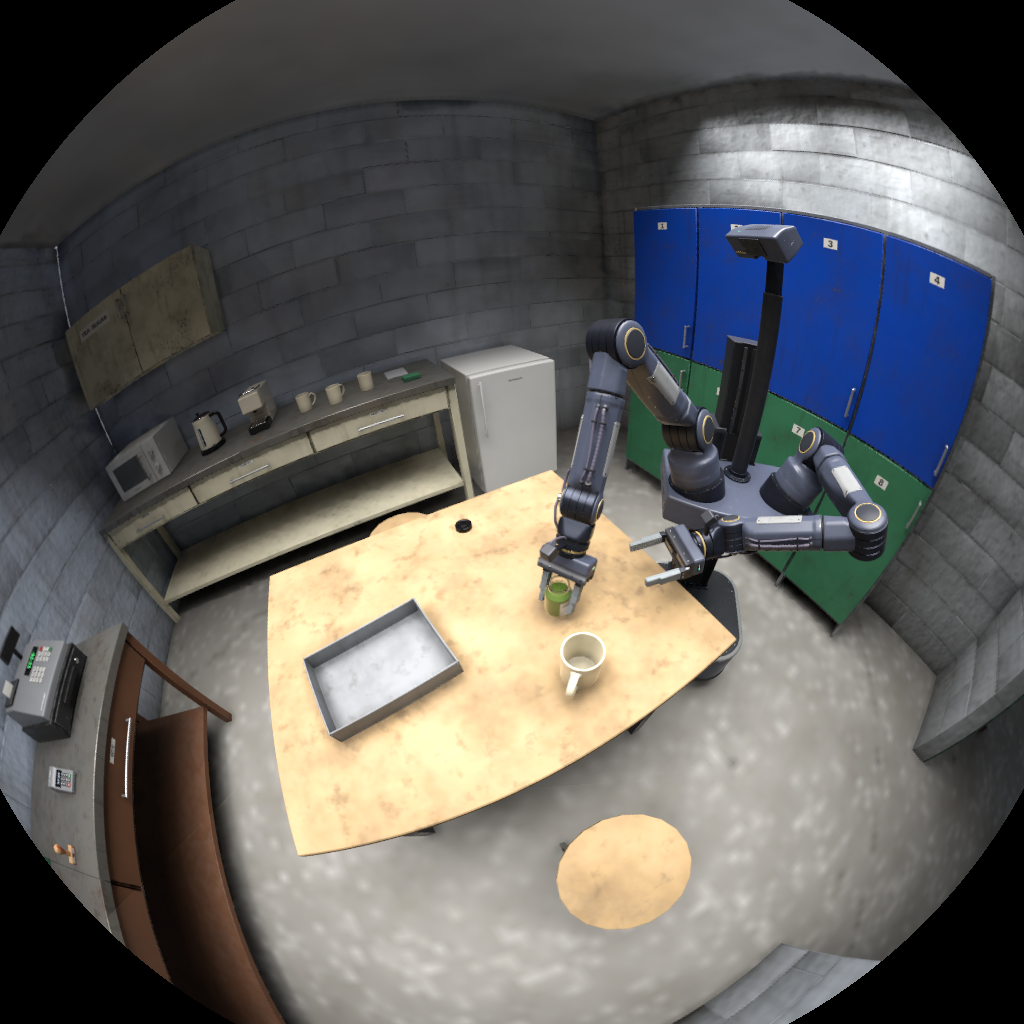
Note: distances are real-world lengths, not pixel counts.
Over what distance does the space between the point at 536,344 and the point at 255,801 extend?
3.280m

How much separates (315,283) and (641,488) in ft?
8.217

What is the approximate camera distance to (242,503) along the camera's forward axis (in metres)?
2.033

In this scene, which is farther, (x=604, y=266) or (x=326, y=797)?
(x=604, y=266)

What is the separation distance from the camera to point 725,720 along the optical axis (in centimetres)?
106.6

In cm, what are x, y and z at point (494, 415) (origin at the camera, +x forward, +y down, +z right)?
(199.7, -56.4, -10.2)

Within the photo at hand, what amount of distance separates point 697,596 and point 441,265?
7.750 ft

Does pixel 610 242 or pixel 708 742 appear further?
pixel 610 242

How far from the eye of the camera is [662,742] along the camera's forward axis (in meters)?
1.059

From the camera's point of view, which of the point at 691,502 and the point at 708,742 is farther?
the point at 708,742

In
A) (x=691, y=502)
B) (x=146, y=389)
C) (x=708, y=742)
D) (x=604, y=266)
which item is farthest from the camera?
(x=604, y=266)

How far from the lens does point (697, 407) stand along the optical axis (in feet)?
2.398

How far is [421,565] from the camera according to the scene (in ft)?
2.942

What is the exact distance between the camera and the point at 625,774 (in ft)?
3.239

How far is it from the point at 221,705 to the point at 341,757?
1.472 metres

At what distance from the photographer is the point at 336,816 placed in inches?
16.00

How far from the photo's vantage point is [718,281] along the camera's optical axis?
46.76 inches

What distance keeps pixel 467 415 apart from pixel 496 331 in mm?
758

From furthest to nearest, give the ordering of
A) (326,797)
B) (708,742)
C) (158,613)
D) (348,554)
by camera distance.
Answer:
(158,613)
(708,742)
(348,554)
(326,797)

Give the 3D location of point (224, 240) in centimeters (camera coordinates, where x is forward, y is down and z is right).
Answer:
(109.0, -157.5, -166.7)

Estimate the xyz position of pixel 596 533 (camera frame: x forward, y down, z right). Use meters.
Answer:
(0.936, 0.059, 0.230)

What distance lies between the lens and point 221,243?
1.090 metres

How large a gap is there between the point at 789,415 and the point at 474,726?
164.5 centimetres
